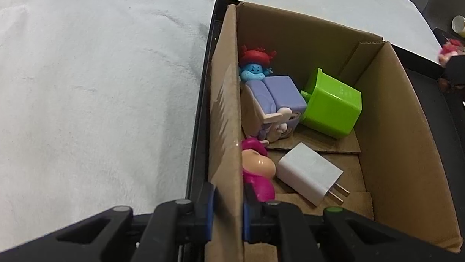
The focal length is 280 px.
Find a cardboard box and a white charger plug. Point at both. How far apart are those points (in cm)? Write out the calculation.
Cardboard box: pixel (398, 135), depth ≈ 21.6 cm
White charger plug: pixel (309, 175), depth ≈ 22.1 cm
Gap across the image ≈ 9.0 cm
Depth gap = 22.1 − 21.6 = 0.5 cm
Total distance = √(gap across the image² + depth gap²) = √(9.0² + 0.5²) = 9.0 cm
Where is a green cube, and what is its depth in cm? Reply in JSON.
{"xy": [332, 104], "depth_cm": 24.4}
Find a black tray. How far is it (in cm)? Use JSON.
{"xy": [448, 135], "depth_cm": 35.1}
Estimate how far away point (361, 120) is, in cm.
27.4
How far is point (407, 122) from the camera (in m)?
0.207
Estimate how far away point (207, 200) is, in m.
0.118
